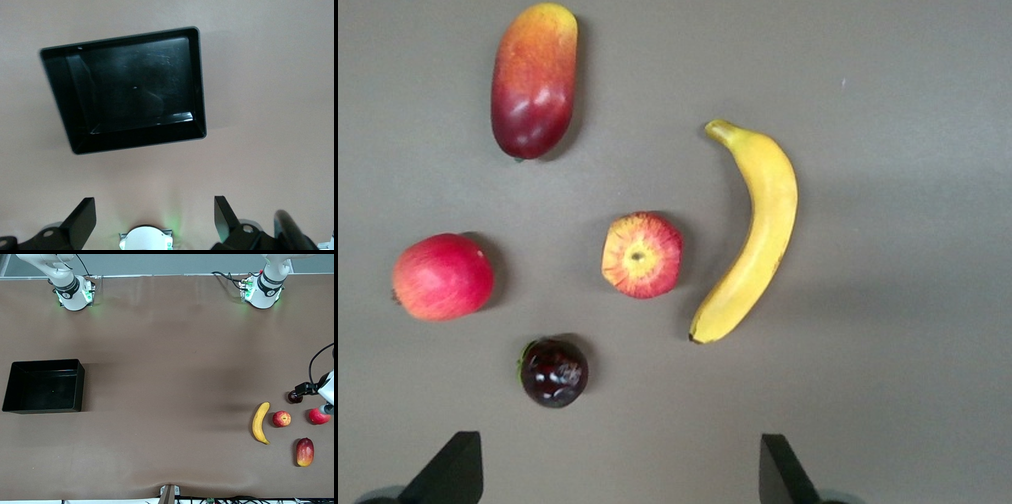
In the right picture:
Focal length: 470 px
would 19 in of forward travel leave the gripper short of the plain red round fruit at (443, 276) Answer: No.
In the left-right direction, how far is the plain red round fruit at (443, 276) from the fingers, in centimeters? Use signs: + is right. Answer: -15.6
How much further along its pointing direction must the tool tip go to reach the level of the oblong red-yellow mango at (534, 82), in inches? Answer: 8.3
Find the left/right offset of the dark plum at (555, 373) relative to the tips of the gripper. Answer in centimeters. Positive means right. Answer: -7.1
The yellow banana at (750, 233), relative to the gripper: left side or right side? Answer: right
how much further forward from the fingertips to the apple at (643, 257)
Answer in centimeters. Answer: 21.0
